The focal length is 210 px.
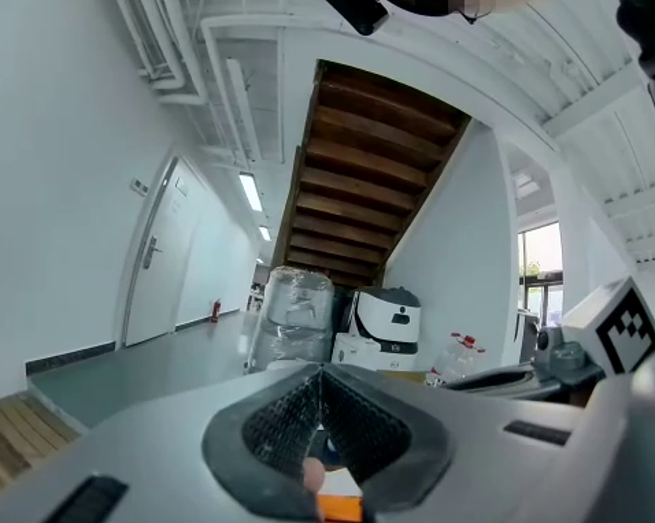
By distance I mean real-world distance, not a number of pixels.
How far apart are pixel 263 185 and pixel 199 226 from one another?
43.22 inches

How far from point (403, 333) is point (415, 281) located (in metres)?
0.604

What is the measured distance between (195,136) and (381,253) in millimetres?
2597

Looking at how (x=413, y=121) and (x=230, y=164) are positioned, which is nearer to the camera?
(x=413, y=121)

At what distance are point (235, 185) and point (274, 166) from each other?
3.479ft

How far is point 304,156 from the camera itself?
165.9cm

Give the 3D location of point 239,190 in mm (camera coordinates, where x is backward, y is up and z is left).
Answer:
(-3164, 1175, 1453)

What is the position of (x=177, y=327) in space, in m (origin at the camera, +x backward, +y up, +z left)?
(-2.327, -0.892, 2.010)

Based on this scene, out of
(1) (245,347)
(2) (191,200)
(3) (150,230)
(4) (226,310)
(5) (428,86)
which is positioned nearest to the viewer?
(5) (428,86)

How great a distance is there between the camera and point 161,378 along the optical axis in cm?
124.0

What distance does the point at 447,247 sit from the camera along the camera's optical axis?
1567 millimetres

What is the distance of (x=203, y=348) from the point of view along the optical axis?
215.5 centimetres

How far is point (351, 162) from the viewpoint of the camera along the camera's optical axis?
5.372 ft

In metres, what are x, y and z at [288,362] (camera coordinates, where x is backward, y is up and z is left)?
(-1.244, -0.654, 0.250)

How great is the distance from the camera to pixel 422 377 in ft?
3.925

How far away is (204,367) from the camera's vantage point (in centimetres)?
172.9

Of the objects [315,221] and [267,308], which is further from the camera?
[315,221]

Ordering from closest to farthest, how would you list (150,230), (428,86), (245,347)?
(428,86) → (150,230) → (245,347)

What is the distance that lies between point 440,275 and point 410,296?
0.300 m

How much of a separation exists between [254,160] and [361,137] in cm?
140.3

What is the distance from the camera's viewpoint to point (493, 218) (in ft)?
3.770

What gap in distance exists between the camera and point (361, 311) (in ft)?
5.319

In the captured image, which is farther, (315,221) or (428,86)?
(315,221)
